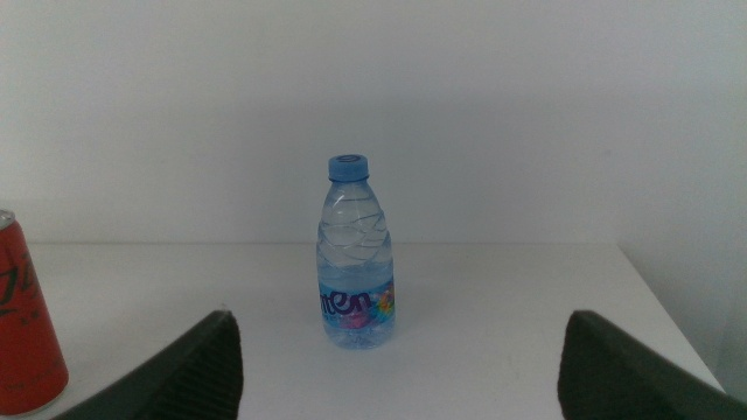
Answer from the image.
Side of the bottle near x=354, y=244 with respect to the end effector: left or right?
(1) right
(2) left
(2)
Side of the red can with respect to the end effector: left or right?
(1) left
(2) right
(1)
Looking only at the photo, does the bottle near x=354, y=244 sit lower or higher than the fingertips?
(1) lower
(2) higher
(2)
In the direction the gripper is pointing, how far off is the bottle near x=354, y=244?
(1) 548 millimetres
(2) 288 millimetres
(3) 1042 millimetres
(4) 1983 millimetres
(2)
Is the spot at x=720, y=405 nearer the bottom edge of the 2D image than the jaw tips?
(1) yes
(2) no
(1)
